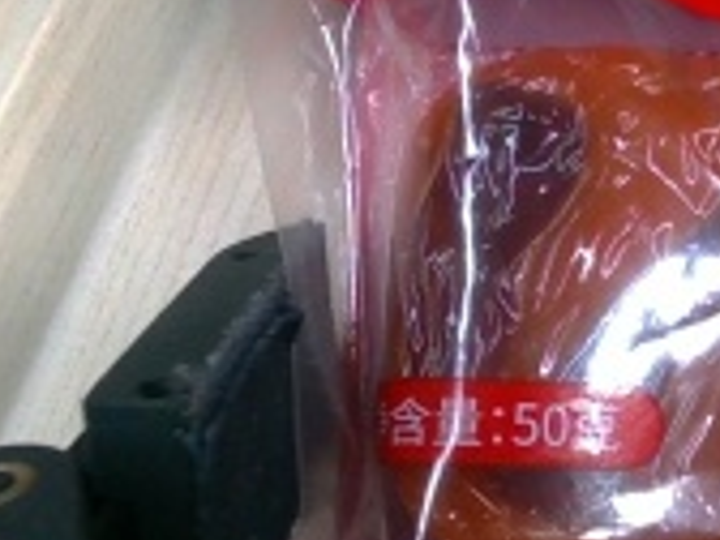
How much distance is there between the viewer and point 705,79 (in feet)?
0.26

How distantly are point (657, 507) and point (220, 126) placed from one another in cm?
7.7

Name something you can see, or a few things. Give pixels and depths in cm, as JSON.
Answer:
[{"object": "red sachet", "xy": [649, 276], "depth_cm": 7.4}]

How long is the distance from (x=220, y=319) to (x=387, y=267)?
0.049 ft

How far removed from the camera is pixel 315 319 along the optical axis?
8.7cm

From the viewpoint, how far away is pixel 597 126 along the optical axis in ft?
0.26

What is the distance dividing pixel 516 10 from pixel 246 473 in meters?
0.05

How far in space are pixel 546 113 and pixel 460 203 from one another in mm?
11

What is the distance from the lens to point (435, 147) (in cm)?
8.3

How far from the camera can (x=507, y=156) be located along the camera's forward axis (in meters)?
0.08

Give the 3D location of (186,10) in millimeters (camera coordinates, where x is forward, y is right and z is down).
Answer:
(131, -23, -35)

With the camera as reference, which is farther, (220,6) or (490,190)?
(220,6)

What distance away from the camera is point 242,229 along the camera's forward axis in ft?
0.39

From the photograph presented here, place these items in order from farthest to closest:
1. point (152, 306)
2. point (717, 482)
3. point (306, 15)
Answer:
point (152, 306) > point (306, 15) > point (717, 482)

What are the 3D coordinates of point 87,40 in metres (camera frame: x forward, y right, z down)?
(0.131, -0.035, -0.031)

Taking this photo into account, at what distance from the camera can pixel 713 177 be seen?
7.6cm

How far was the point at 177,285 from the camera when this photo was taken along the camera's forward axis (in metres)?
0.12

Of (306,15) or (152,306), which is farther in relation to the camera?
(152,306)
